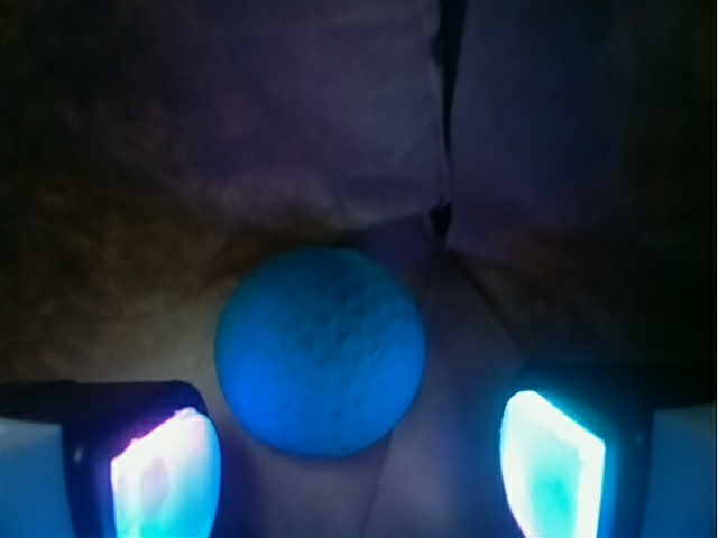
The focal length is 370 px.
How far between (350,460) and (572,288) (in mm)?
62

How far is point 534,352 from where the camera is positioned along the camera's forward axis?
8.4 cm

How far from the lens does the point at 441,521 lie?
73 millimetres

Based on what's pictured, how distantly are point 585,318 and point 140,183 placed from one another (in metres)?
0.10

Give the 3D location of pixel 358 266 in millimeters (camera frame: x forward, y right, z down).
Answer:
(71, 3, -2)

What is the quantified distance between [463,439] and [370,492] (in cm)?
2.3

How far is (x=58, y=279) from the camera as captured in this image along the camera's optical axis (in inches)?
3.13

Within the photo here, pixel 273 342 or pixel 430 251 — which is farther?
pixel 430 251

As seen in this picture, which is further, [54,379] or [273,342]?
[54,379]

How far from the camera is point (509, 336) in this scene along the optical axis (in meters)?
0.09

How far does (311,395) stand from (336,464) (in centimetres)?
2.5

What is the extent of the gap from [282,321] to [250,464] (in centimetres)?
4.0

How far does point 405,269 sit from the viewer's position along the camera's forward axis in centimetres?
8.9

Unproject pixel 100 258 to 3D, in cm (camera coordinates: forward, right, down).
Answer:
(8.0, -5.4, -0.4)

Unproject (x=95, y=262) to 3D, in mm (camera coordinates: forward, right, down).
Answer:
(80, -55, -3)

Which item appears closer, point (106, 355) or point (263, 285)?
point (263, 285)

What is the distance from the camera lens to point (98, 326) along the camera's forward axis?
89 mm

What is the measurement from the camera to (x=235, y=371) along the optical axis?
0.225 ft

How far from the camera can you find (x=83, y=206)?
7.2 cm

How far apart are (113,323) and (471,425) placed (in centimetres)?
8.9

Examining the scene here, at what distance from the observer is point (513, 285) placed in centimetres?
8.7
